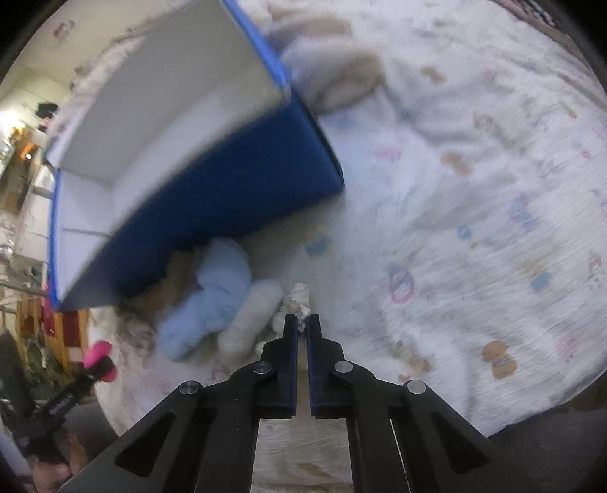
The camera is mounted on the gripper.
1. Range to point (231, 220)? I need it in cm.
14.4 centimeters.
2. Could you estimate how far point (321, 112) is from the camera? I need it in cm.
18.9 centimeters.
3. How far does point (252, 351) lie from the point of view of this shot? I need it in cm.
15.7 centimeters.
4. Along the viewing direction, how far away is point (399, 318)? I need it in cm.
13.8 centimeters.
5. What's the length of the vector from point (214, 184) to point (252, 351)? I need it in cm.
11.7 centimeters.
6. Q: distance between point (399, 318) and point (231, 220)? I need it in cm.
12.6 centimeters.
